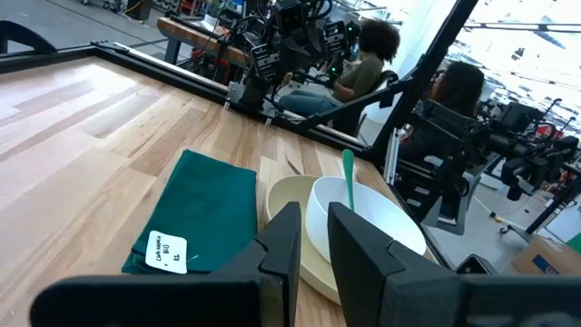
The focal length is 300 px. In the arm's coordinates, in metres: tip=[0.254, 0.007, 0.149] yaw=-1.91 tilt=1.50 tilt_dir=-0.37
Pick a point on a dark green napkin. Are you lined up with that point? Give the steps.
Dark green napkin: pixel (204, 213)
Where the gripper would land if lowered vertically: below the image
Error right in the image ≈ -0.053 m
Error up in the image ≈ 0.195 m
Image right, in the arm's axes = (cos(yaw), sin(yaw)) = (cos(-1.91), sin(-1.91)) = (-0.333, -0.943)
Image up, in the arm's axes = (-sin(yaw), cos(yaw)) = (0.943, -0.333)
Move = error right * image right + error up * image up = -0.053 * (-0.333, -0.943) + 0.195 * (0.943, -0.333) = (0.202, -0.015) m
Target = tip + move = (0.254, 0.007) + (0.202, -0.015) = (0.456, -0.008) m
Length of the move = sqrt(0.202^2 + (-0.015)^2) = 0.203 m
Lined up (within 0.02 m)? 0.203 >= 0.02, so no
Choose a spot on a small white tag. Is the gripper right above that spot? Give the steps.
Small white tag: pixel (166, 245)
Where the gripper would land if lowered vertically: below the image
Error right in the image ≈ -0.071 m
Error up in the image ≈ 0.123 m
Image right, in the arm's axes = (cos(yaw), sin(yaw)) = (cos(-1.91), sin(-1.91)) = (-0.333, -0.943)
Image up, in the arm's axes = (-sin(yaw), cos(yaw)) = (0.943, -0.333)
Move = error right * image right + error up * image up = -0.071 * (-0.333, -0.943) + 0.123 * (0.943, -0.333) = (0.140, 0.026) m
Target = tip + move = (0.254, 0.007) + (0.140, 0.026) = (0.394, 0.033) m
Length of the move = sqrt(0.140^2 + 0.026^2) = 0.142 m
Lined up (within 0.02 m)? 0.142 >= 0.02, so no
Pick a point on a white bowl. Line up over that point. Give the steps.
White bowl: pixel (376, 208)
Where the gripper would land if lowered vertically: below the image
Error right in the image ≈ 0.177 m
Error up in the image ≈ 0.286 m
Image right, in the arm's axes = (cos(yaw), sin(yaw)) = (cos(-1.91), sin(-1.91)) = (-0.333, -0.943)
Image up, in the arm's axes = (-sin(yaw), cos(yaw)) = (0.943, -0.333)
Move = error right * image right + error up * image up = 0.177 * (-0.333, -0.943) + 0.286 * (0.943, -0.333) = (0.211, -0.262) m
Target = tip + move = (0.254, 0.007) + (0.211, -0.262) = (0.465, -0.255) m
Length of the move = sqrt(0.211^2 + (-0.262)^2) = 0.336 m
Already lined up (within 0.02 m)? 0.336 >= 0.02, so no
